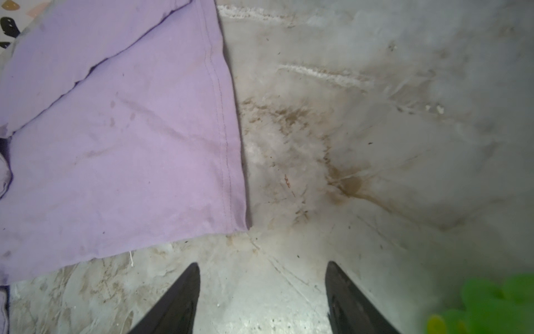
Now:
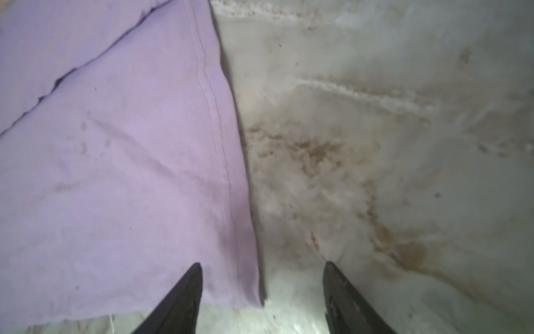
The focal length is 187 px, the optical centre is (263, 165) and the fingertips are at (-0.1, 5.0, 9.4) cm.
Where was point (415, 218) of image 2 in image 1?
[355, 160]
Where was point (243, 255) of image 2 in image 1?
[235, 194]
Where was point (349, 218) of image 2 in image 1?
[311, 163]
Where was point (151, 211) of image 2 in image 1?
[166, 168]
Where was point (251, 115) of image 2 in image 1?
[244, 92]
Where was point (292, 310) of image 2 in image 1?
[269, 232]
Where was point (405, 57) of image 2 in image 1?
[353, 47]
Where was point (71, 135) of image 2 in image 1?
[102, 112]
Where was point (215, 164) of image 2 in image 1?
[217, 129]
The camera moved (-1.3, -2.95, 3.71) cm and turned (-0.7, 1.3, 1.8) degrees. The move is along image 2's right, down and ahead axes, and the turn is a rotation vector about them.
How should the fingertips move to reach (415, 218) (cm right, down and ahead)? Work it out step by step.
Match in image 1: (355, 160)
Lens distortion: small
Without the rotation = (355, 160) rotated by (0.7, -1.3, -1.8) degrees = (350, 155)
Shift in x = 350 − 415 = -65 px
Pixels from centre = 350 − 263 = 87 px
Depth = (focal length × move right − pixels from centre × move ahead) / shift = (187 × (-1.3) − 87 × 3.71) / (-65) = (-243.1 − 322.77) / (-65) = -565.87 / (-65) = 8.7 cm
Right of the camera ≈ 7.1 cm
Down from the camera ≈ 2.3 cm
Offset = (right, down, depth) − fingertips = (7.1, 2.3, 8.7) − (-0.1, 5.0, 9.4) = (7.2, -2.7, -0.7) cm
Between the fingers? no
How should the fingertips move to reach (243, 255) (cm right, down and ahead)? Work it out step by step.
Match in image 1: (235, 194)
Lens distortion: small
Without the rotation = (235, 194) rotated by (0.7, -1.3, -1.8) degrees = (232, 193)
Shift in y = 193 − 255 = -62 px
Pixels from centre = 193 − 165 = 28 px
Depth = (focal length × move down − pixels from centre × move ahead) / shift = (187 × (-2.95) − 28 × 3.71) / (-62) = (-551.65 − 103.88) / (-62) = -655.53 / (-62) = 10.6 cm
Right of the camera ≈ -1.1 cm
Down from the camera ≈ 4.8 cm
Offset = (right, down, depth) − fingertips = (-1.1, 4.8, 10.6) − (-0.1, 5.0, 9.4) = (-1.0, -0.2, 1.2) cm
Between the fingers? maybe
